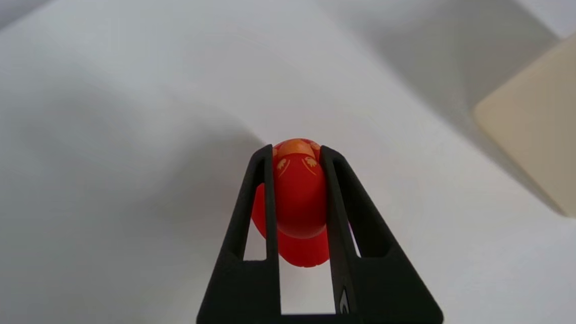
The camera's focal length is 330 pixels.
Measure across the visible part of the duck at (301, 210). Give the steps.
Physical size ≈ 5.2 cm
Edge pixels: (296, 138), (305, 267)
Size in pixels = √((305 - 296)² + (267 - 138)²) = 129 px
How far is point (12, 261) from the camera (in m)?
0.16
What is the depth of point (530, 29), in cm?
24.2
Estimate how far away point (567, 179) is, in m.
0.18
